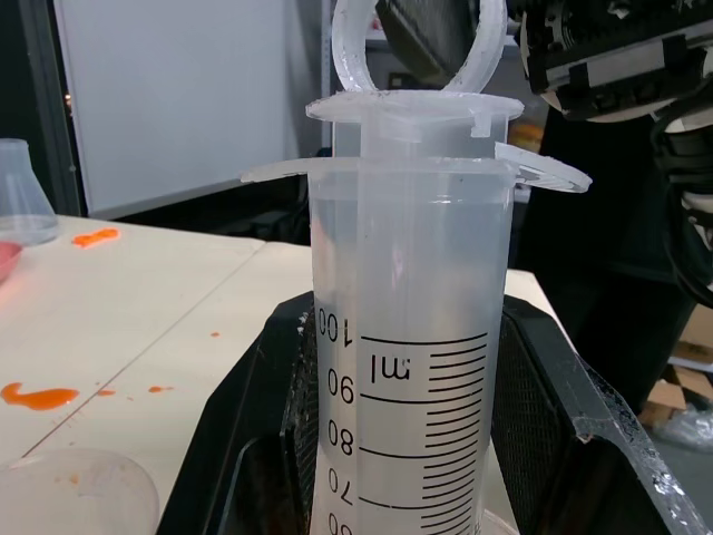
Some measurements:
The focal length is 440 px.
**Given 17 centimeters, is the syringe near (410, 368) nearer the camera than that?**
yes

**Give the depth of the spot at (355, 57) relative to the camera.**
~7.9 centimeters

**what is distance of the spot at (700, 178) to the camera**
~25.2 centimeters

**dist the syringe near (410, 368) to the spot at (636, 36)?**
~11.9 centimeters

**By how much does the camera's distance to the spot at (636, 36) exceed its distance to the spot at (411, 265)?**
~5.2 centimeters

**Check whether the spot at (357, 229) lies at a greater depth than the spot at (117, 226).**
no

